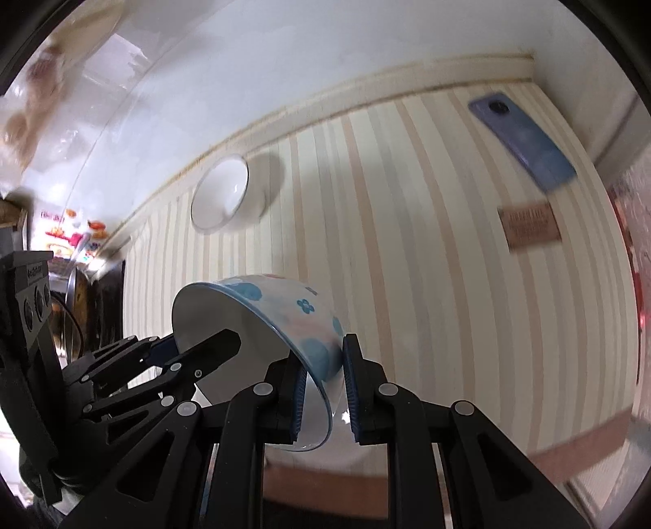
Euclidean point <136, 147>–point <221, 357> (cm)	38.8
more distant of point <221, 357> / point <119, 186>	point <119, 186>
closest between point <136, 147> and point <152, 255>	point <136, 147>
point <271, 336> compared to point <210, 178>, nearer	point <271, 336>
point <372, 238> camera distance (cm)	26.5
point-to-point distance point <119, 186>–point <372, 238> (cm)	49.6
